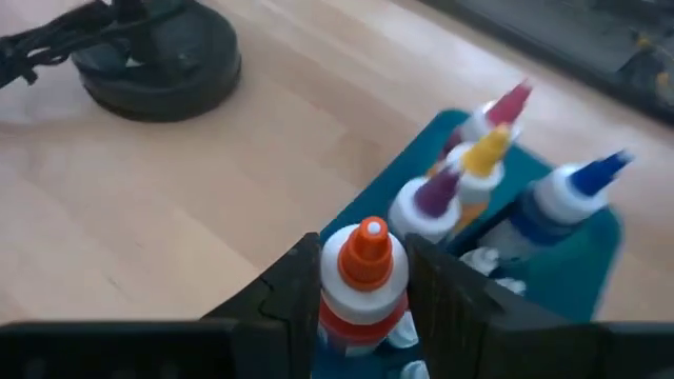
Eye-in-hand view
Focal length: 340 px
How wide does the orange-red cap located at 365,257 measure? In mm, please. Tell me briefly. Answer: 15 millimeters or so.
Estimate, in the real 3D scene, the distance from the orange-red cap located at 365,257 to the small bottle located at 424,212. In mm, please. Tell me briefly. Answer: Somewhere around 57 millimeters.
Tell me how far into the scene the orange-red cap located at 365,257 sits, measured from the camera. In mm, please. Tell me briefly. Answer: Somewhere near 92 millimeters.
